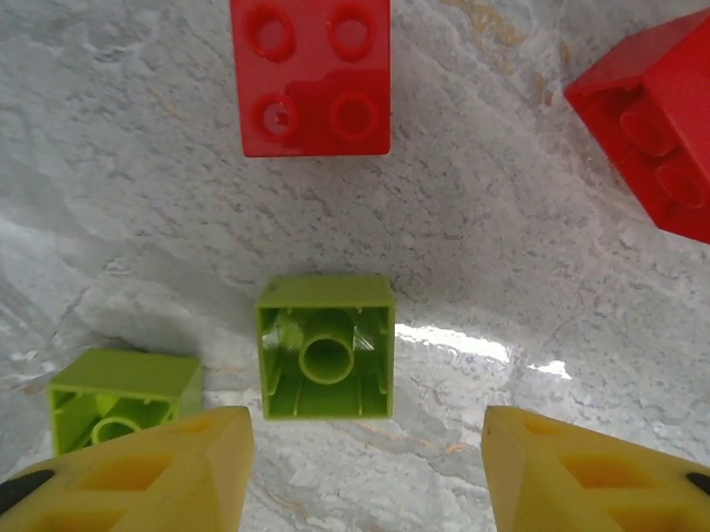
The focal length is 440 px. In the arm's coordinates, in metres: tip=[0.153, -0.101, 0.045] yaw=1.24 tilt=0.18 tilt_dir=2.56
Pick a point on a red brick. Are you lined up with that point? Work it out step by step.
Red brick: at (312, 75)
Where the gripper would land: (363, 387)
Error right in the picture ≈ -0.010 m
Error up in the picture ≈ 0.073 m
Picture right, in the arm's axes = (cos(yaw), sin(yaw)) = (cos(1.24), sin(1.24)) = (0.325, 0.946)
Picture up, in the arm's axes = (-sin(yaw), cos(yaw)) = (-0.946, 0.325)
Move = error right × picture right + error up × picture up = -0.010 × (0.325, 0.946) + 0.073 × (-0.946, 0.325) = (-0.072, 0.014) m
New position = tip + move = (0.153, -0.101) + (-0.072, 0.014) = (0.081, -0.087) m
Distance to move = √((-0.072)² + 0.014²) = 0.073 m
Lined up (within 0.02 m)? 0.073 ≥ 0.02, so no
